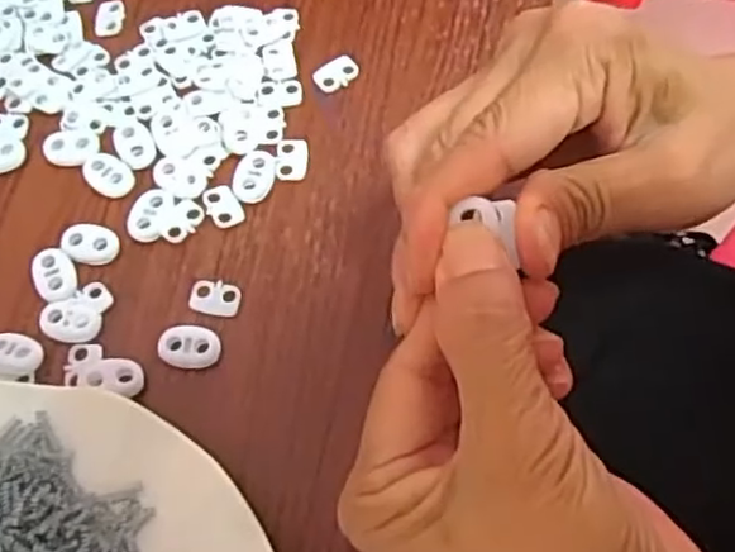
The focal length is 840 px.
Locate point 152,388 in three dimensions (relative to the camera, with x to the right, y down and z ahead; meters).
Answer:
(-0.078, 0.041, 0.300)

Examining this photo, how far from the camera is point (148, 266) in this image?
0.321 metres

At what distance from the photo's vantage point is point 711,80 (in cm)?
23.7

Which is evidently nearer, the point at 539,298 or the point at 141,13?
the point at 539,298

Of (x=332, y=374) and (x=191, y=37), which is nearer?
(x=332, y=374)

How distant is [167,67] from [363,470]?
0.214 m

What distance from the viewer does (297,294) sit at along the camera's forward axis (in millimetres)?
316

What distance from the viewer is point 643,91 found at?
0.752 feet

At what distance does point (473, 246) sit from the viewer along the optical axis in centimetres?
21.4

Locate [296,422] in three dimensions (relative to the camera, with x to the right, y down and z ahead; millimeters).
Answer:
(-25, 52, 294)

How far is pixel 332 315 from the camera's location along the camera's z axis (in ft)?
1.026

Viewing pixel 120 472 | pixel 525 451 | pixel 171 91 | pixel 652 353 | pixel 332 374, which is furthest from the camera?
pixel 652 353

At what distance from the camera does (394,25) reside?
36.9 centimetres

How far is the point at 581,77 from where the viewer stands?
0.734 feet

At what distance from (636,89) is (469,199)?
0.181 feet

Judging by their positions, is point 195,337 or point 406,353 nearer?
point 406,353

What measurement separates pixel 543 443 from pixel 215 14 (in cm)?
25.9

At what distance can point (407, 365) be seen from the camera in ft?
0.735

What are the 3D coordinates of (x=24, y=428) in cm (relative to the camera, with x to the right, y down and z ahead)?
(-11.5, 5.1, 27.7)

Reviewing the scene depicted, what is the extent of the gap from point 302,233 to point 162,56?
10.6 cm

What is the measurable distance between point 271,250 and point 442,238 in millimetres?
121

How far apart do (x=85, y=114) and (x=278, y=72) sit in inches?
3.28

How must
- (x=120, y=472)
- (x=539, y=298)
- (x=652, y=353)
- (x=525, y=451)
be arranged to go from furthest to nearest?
(x=652, y=353) > (x=120, y=472) > (x=539, y=298) > (x=525, y=451)
